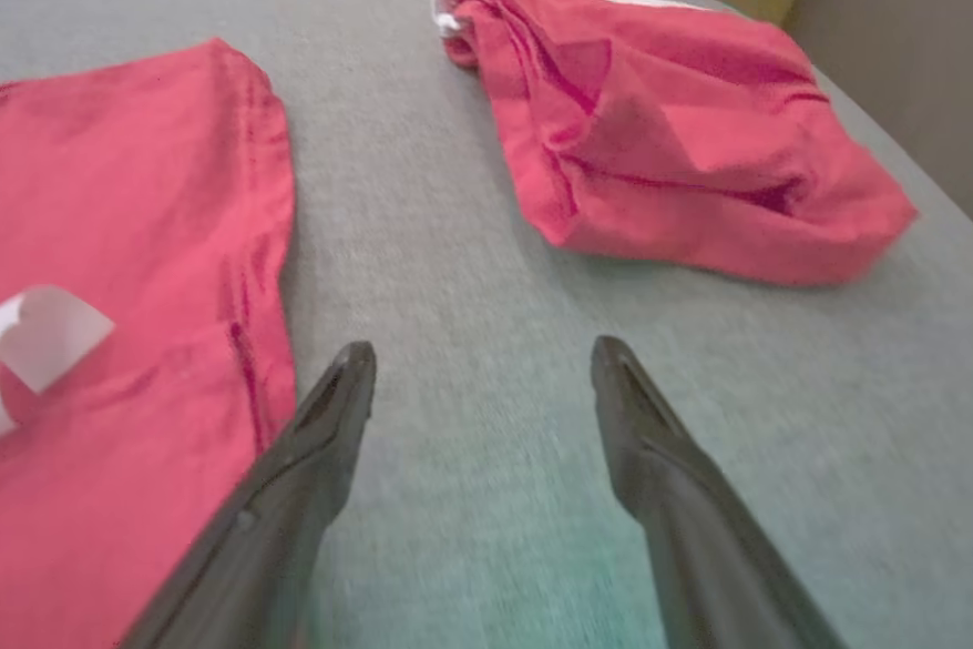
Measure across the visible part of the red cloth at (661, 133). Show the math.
Physical size ≈ 14.9 cm
Opposite edges: (488, 95), (898, 185)
Apparent size = √((898 − 488)² + (185 − 95)²) = 420 px
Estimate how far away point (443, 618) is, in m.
0.122
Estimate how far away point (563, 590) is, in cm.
12.8
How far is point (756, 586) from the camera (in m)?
0.061
